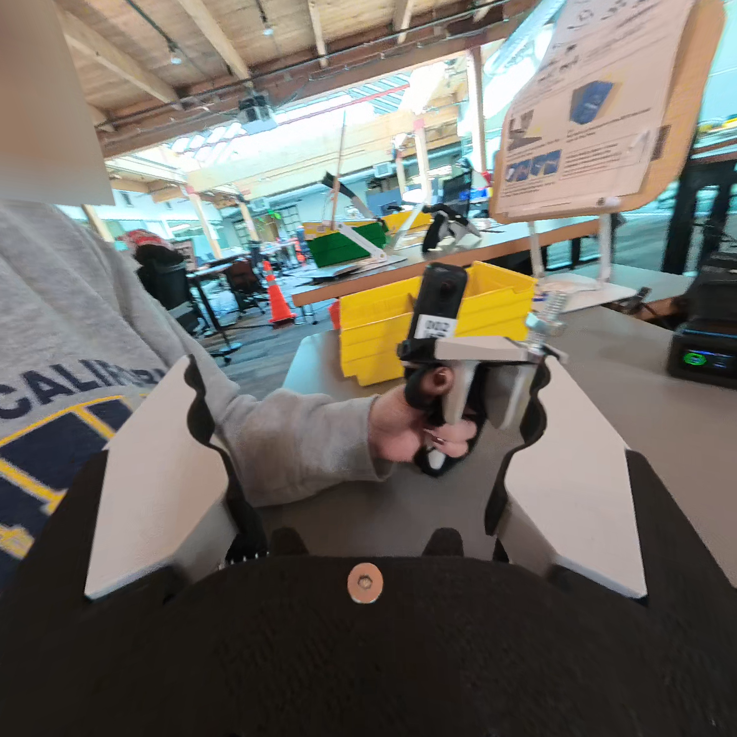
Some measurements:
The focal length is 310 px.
**Question:** Which lies at a shorter distance from the camera: point column 166, row 111 or point column 644, row 254?
**Answer:** Point column 644, row 254.

**Question:** Find which of point column 532, row 515 and point column 730, row 731 lies farther from the camera.
**Answer:** Point column 532, row 515.

**Question:** What is the distance between the camera and point column 159, row 52? In centimeters, please.
**Answer:** 399.5 cm.

**Question:** the depth at point column 510, row 314? In centimeters, please.
**Answer:** 44.6 cm.

**Question:** what depth is point column 688, row 73 at
In centimeters, please.
**Answer:** 39.3 cm.

**Question:** I'm wondering how far point column 166, row 111 is from point column 730, row 731. In centimeters, please.
**Answer:** 701.6 cm.

